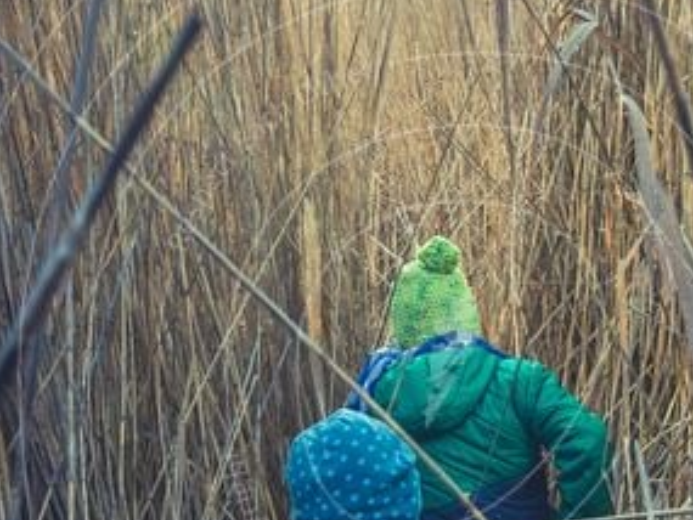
Which is farther out, the jacket hood at pixel x=438, y=387 or the blue knit hat at pixel x=353, y=487?
(1) the jacket hood
(2) the blue knit hat
Answer:
1
distance from camera to the jacket sleeve at pixel x=570, y=450?
(1) 4.8 metres
(2) 3.2 metres
(3) 7.3 metres
Answer:
2
